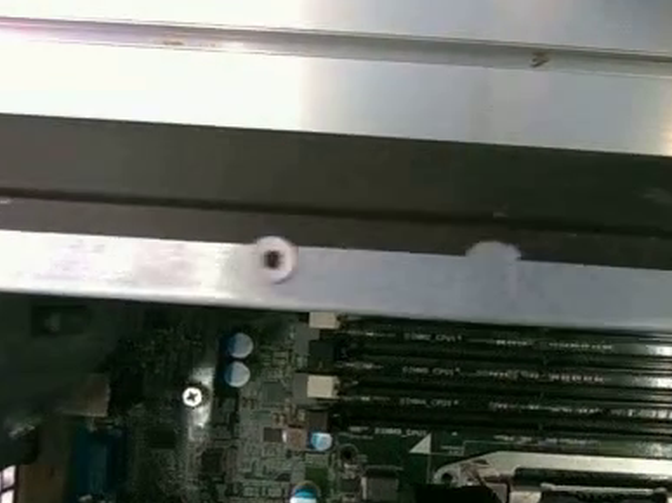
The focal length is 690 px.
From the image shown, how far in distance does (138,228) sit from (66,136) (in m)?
0.012

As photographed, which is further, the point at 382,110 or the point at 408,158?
the point at 382,110

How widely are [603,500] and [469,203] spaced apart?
172 millimetres

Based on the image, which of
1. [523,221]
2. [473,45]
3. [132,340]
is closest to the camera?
[523,221]

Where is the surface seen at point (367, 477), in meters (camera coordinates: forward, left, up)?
(0.214, -0.010, -0.070)

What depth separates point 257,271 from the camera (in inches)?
2.87

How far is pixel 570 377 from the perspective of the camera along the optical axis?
0.211 metres

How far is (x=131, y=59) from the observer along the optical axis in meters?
0.258

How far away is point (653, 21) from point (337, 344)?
16.6 cm

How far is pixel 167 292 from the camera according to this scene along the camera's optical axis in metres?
0.074

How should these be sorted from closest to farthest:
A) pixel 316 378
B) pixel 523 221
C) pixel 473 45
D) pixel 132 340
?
1. pixel 523 221
2. pixel 316 378
3. pixel 132 340
4. pixel 473 45

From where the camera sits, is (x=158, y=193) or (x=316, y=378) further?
(x=316, y=378)

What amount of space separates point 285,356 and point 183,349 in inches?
1.28

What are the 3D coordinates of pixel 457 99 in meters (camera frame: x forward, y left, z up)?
(0.249, -0.044, 0.055)

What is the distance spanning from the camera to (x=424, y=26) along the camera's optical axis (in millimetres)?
250

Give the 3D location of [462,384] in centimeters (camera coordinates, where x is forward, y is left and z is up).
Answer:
(21.4, -4.0, -4.2)

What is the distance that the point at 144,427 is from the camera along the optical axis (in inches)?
8.78

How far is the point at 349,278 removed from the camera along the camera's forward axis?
0.236 feet

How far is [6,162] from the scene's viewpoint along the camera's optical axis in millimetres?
75

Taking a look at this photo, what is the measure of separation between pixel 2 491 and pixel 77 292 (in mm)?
135

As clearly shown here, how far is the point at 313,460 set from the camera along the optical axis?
0.218 m

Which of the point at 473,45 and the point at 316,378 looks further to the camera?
the point at 473,45

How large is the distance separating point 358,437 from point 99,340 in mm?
88
